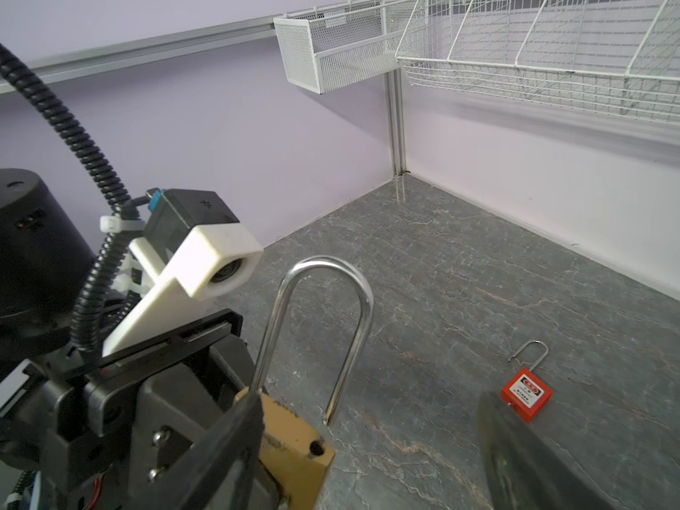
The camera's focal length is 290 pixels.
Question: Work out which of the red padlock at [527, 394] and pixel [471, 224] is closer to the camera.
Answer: The red padlock at [527, 394].

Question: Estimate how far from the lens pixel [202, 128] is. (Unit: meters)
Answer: About 0.580 m.

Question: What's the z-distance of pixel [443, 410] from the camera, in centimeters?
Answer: About 35.7 cm.

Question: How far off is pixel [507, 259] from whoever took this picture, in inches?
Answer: About 20.0 in.

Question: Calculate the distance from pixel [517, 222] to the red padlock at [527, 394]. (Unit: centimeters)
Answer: About 36.4 cm.

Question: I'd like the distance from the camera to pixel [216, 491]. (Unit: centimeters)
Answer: About 7.7 cm.

